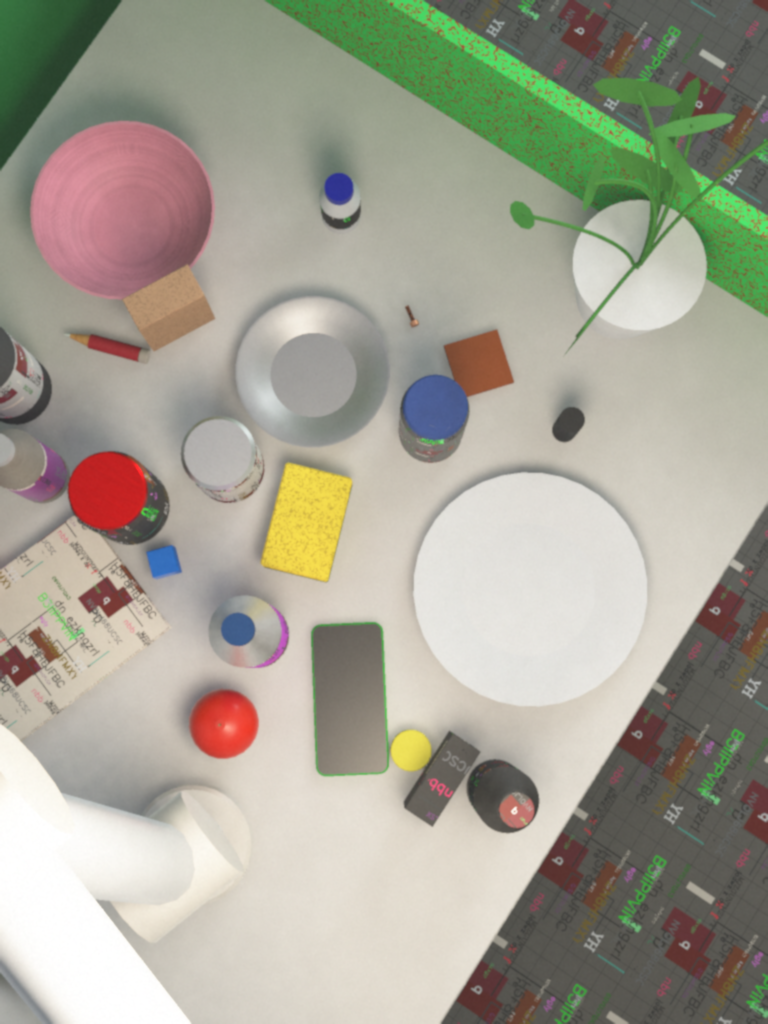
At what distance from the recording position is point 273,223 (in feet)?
4.95

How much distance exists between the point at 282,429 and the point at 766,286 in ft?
1.70

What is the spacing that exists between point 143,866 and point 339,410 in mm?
571

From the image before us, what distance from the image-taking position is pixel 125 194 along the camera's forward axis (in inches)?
59.42

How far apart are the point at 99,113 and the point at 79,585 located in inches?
20.33

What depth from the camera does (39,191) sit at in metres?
1.46

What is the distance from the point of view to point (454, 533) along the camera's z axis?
4.783 ft

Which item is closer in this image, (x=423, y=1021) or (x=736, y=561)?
(x=423, y=1021)

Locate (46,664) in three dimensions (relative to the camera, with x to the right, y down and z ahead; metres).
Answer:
(-0.346, 0.156, 1.435)

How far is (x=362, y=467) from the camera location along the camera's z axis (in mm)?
1479

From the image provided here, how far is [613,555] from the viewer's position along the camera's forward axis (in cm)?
145.6

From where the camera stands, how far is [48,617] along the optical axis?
144.0 centimetres

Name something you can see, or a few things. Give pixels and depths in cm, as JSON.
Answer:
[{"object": "marker", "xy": [112, 347], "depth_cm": 147.8}, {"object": "cylinder", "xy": [411, 750], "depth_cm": 142.4}]

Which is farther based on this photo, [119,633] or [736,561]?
[736,561]

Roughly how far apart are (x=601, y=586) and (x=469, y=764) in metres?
0.24

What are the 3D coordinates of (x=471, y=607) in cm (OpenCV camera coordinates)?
(9.1, 10.0, 145.8)

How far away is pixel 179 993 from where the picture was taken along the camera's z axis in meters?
1.42

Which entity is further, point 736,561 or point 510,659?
point 736,561
